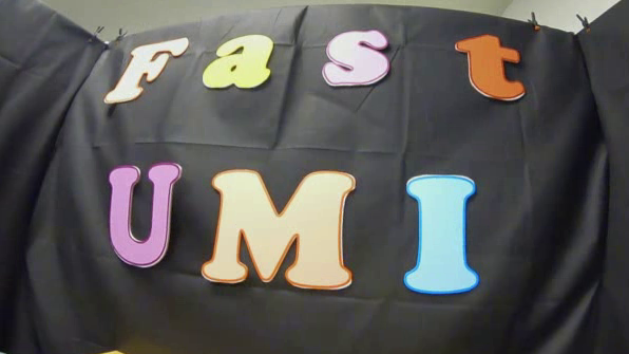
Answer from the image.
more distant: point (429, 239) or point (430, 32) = point (430, 32)
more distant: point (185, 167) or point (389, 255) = point (185, 167)
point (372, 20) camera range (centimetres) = 96
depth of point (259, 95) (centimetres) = 92
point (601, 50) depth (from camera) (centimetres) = 67
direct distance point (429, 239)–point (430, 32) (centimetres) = 70
